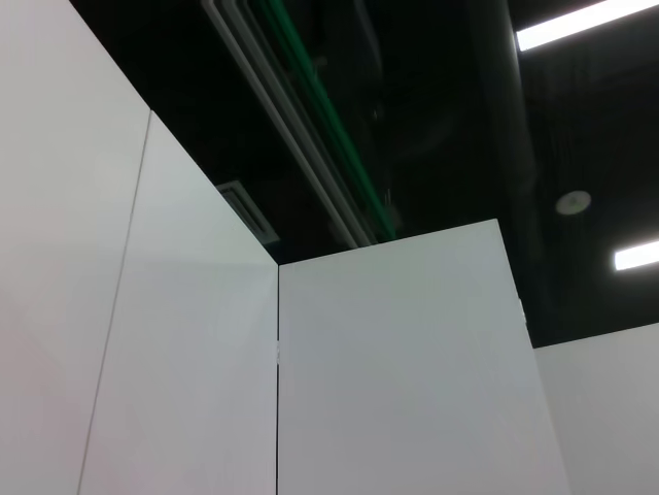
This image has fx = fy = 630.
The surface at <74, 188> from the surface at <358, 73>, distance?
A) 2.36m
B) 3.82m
A
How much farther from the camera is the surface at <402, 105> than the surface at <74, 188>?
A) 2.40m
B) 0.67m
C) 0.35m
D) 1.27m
A
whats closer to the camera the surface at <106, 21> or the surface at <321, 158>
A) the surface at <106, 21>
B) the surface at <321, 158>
A
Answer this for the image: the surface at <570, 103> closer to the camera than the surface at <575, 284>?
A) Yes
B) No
A
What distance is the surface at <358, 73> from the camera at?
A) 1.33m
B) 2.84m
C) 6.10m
B
